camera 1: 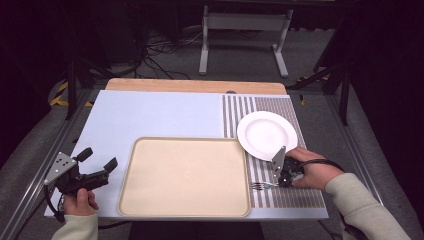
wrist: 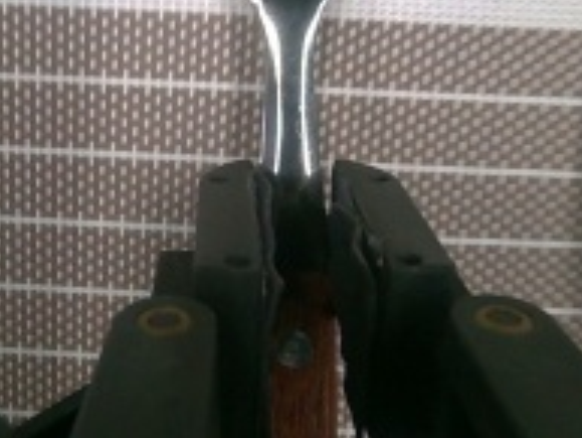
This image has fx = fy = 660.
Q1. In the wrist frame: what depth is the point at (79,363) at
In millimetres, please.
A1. The camera is 127 millimetres from the point at (79,363).

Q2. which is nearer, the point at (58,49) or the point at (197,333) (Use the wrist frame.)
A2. It looks like the point at (197,333) is nearer.

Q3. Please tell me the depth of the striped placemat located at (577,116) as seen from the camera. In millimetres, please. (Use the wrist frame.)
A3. Maybe 120 millimetres.

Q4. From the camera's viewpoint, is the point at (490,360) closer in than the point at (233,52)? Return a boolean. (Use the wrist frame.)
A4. true

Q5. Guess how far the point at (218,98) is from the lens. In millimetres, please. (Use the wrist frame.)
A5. Looks like 114 millimetres.

